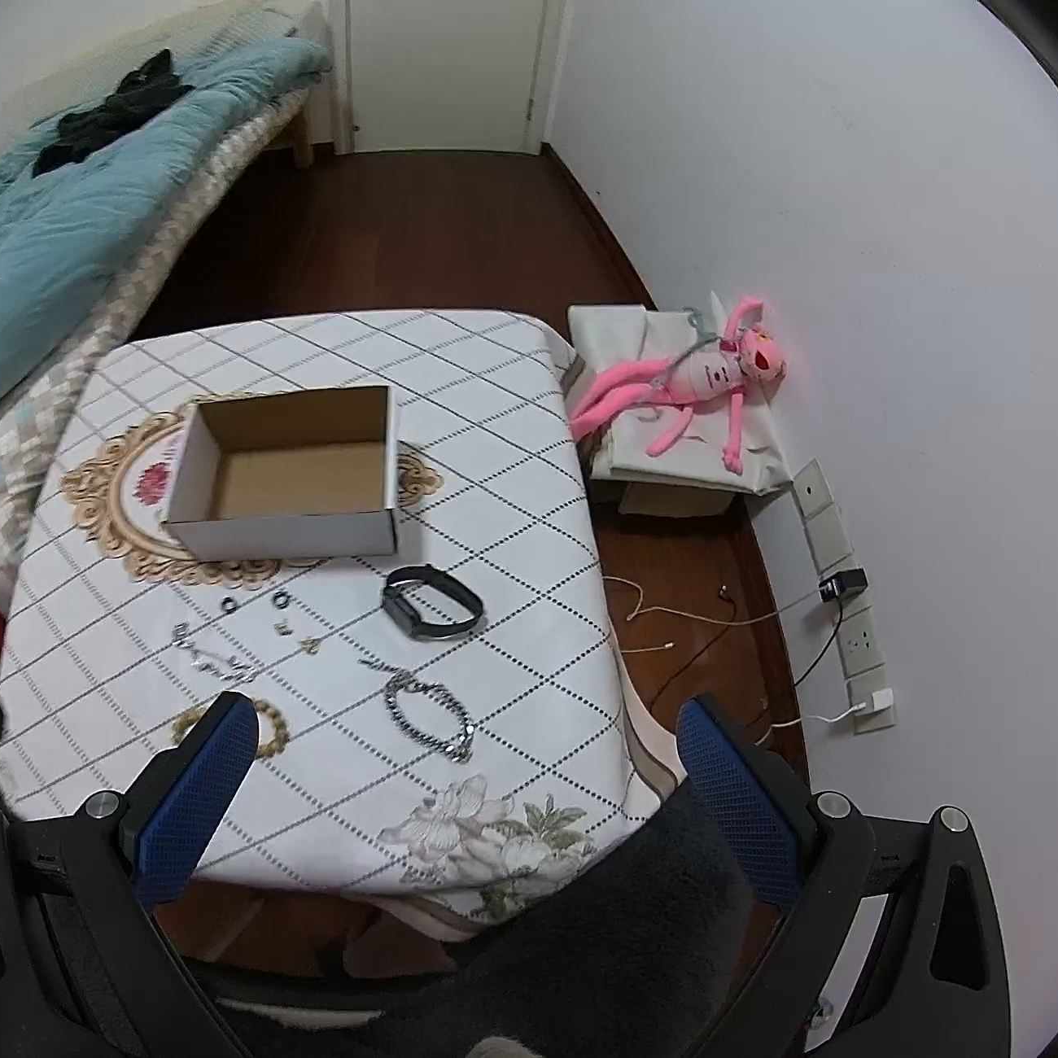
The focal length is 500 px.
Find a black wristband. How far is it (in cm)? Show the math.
Location: (404, 615)
Edges: (382, 602), (483, 602)
Apparent size = 483 − 382 = 101 px
True size ≈ 7.5 cm
Depth = focal length × true size / apparent size = 500 × 7.5 / 101 = 37.1 cm
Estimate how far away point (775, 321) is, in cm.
69.9
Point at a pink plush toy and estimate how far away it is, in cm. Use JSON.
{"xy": [684, 380], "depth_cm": 80.1}
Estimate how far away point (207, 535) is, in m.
0.347
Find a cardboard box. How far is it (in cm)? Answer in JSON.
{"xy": [282, 475], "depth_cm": 42.5}
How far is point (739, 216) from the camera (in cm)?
70.6
